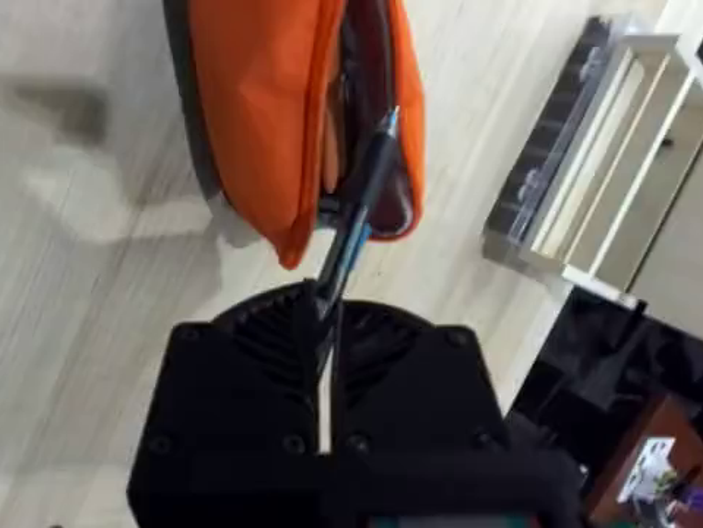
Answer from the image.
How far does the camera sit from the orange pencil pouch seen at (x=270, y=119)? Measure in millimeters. 233mm
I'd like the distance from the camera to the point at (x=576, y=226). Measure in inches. 17.0in
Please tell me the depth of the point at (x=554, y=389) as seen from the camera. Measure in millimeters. 1351mm
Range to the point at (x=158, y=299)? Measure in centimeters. 30.8cm
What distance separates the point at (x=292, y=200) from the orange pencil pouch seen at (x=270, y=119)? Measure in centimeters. 3.7cm
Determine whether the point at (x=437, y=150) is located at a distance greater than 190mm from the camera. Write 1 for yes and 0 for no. 1
